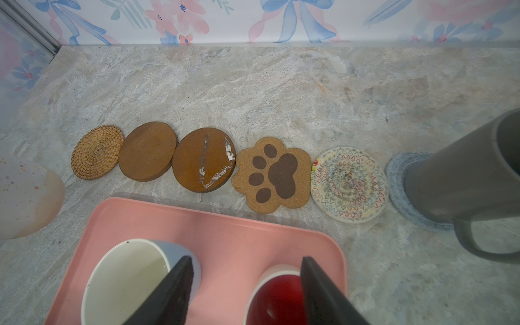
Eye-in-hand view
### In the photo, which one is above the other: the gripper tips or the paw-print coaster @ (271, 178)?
the paw-print coaster @ (271, 178)

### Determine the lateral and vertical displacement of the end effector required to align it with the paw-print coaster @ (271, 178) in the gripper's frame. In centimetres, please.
right 3.5 centimeters and down 6.3 centimeters

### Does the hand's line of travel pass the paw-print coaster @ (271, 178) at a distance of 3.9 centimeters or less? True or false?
false

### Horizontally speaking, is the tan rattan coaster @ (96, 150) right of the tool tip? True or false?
false

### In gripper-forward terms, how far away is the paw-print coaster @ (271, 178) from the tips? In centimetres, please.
about 18.7 centimeters

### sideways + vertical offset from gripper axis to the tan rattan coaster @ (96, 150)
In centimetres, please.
left 29.7 centimeters and down 5.1 centimeters

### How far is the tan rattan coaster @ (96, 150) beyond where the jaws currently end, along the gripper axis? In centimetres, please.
about 26.2 centimeters

